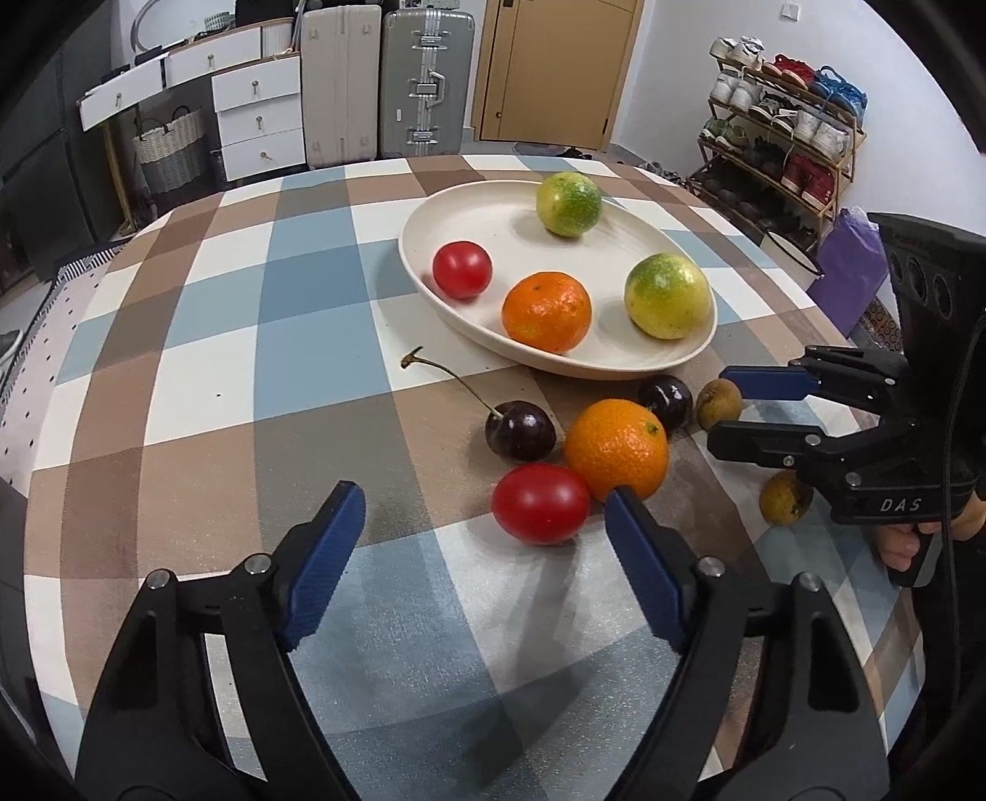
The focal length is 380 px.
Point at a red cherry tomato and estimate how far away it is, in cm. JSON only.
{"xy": [539, 504], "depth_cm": 15.6}
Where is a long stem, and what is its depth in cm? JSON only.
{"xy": [416, 360], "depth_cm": 24.1}
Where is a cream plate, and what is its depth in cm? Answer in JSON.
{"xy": [494, 215], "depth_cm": 35.3}
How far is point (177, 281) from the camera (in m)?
0.27
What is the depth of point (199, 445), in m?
0.18
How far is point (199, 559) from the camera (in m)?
0.14
